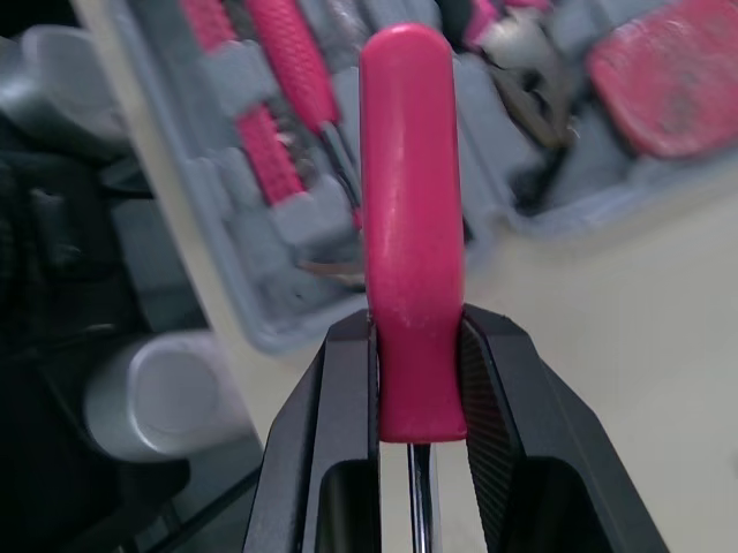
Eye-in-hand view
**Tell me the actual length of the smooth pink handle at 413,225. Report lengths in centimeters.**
8.5 cm

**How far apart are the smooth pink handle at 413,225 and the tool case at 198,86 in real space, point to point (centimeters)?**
18.1 cm

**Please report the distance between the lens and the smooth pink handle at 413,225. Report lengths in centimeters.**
9.1 cm

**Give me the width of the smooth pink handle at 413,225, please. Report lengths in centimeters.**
2.0 cm

